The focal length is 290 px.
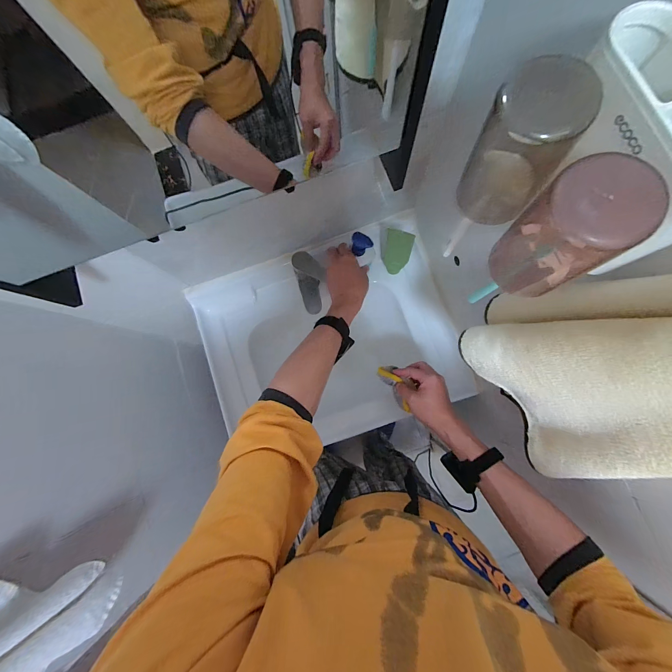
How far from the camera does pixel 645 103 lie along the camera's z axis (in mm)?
179

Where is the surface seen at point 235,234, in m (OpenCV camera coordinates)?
(-0.227, -0.230, 0.655)

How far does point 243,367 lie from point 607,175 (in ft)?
2.429

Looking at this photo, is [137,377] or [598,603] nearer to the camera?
[598,603]

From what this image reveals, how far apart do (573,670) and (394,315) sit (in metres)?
0.629

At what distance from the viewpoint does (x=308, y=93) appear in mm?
637

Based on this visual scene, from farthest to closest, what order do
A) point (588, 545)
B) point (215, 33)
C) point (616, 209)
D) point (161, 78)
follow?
point (215, 33), point (161, 78), point (588, 545), point (616, 209)

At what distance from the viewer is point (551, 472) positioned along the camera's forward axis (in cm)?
37.0

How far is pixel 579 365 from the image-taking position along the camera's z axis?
0.263m

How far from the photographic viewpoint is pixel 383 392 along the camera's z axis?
0.768 m

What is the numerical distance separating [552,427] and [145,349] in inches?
39.96

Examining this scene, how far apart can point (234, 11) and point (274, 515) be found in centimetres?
83.5

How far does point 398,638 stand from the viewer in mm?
224

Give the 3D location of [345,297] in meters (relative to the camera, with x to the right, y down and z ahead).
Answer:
(0.018, -0.074, 0.554)

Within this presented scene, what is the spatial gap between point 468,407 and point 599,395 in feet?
1.504

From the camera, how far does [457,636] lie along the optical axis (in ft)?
0.729

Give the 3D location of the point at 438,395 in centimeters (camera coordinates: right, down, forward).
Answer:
(18.3, 10.6, 51.9)

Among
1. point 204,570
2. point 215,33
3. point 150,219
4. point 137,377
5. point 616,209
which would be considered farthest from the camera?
point 150,219

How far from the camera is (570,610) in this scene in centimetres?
33.5

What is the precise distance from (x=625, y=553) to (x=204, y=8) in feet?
3.546

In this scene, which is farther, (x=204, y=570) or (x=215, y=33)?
(x=215, y=33)

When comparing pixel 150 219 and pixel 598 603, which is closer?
pixel 598 603

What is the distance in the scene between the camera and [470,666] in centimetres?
20.5
